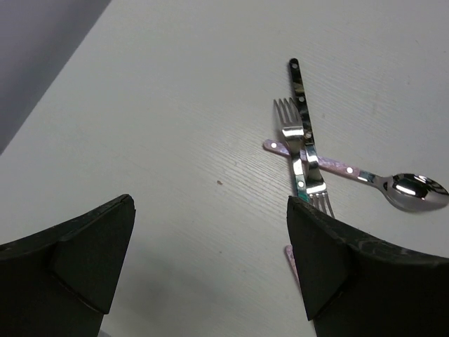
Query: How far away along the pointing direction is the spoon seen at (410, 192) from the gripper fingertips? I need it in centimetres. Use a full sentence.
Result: The approach depth from the fingertips to the spoon seen at (410, 192) is about 9.3 cm.
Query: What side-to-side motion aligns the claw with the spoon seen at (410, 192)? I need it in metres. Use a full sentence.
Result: The arm's lateral step to align the jaws with the spoon seen at (410, 192) is 0.217 m right.
